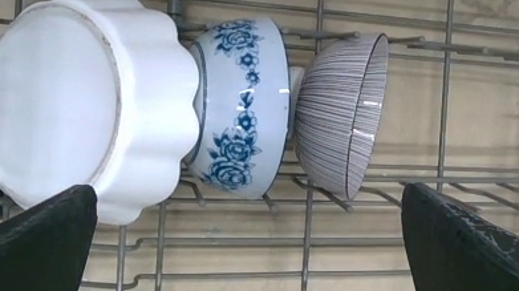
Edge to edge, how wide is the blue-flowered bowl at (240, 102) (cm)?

about 5 centimetres

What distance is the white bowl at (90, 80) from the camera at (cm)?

about 27 centimetres

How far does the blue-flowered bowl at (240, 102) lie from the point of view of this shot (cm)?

about 28 centimetres

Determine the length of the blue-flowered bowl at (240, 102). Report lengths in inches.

about 4 inches

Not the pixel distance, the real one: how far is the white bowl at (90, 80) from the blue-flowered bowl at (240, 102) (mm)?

about 78 millimetres

